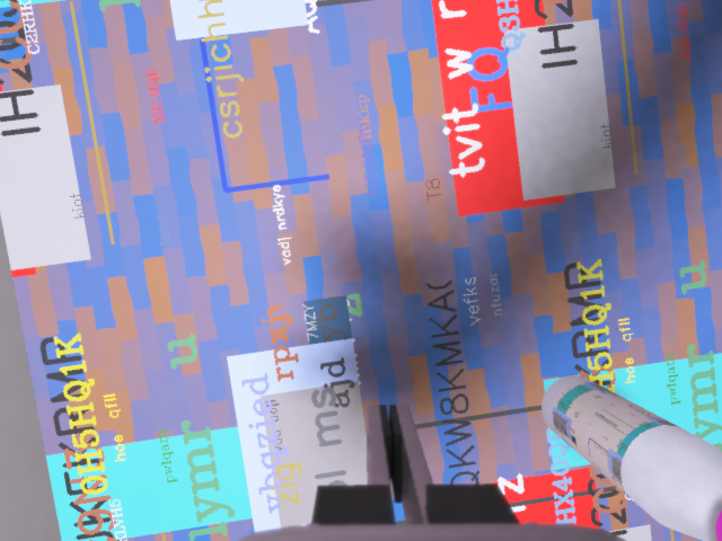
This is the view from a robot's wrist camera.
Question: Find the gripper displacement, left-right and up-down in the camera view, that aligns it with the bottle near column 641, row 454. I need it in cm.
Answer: Right by 13.4 cm, down by 4.3 cm.

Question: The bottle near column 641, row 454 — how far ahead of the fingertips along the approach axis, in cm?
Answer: 6.0 cm.

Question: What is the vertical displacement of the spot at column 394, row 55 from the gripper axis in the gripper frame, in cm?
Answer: Up by 19.8 cm.

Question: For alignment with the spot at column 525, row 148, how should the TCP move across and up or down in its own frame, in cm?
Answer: Right by 11.2 cm, up by 13.4 cm.

